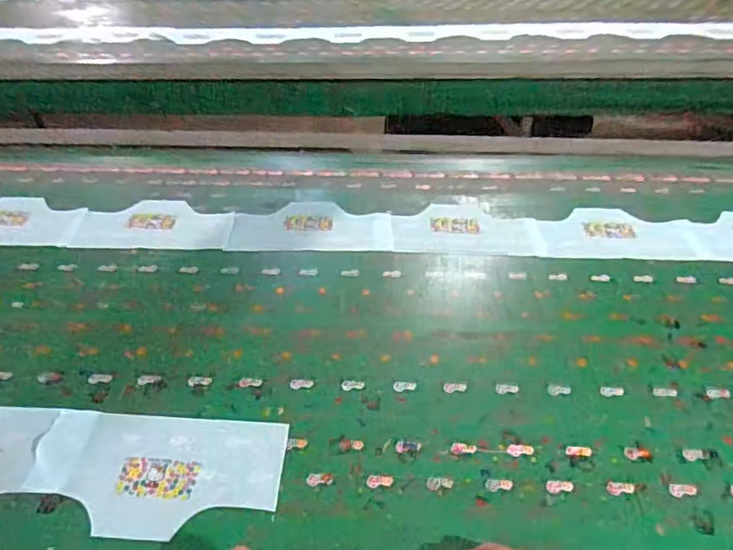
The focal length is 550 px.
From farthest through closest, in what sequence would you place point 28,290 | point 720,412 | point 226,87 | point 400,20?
point 400,20, point 226,87, point 28,290, point 720,412

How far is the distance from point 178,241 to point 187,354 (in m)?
0.295

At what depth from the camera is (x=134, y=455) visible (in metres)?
0.718

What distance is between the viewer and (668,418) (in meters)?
0.783

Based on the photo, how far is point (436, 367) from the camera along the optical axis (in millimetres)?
849

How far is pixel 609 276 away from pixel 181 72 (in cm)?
143.9

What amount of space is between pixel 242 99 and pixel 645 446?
1541mm

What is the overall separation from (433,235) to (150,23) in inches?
67.59

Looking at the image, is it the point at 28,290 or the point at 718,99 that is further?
the point at 718,99

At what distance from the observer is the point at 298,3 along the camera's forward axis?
7.593 feet

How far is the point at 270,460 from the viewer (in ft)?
2.363

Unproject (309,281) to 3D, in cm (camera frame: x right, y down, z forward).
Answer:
(-10.3, 1.1, 98.4)

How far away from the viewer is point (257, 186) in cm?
120.2

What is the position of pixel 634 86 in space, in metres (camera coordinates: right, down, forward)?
(0.921, -0.648, 1.927)

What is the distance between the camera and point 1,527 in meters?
0.641

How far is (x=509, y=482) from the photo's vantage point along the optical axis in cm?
70.5

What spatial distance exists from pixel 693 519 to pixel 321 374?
50.6cm

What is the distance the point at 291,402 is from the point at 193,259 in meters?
0.384

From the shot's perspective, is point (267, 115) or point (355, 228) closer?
point (355, 228)

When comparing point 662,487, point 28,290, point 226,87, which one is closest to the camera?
point 662,487

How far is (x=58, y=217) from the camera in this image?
43.98 inches

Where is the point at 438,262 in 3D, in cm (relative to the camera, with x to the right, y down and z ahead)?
(13.4, -2.3, 103.3)

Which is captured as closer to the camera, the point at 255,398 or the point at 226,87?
the point at 255,398
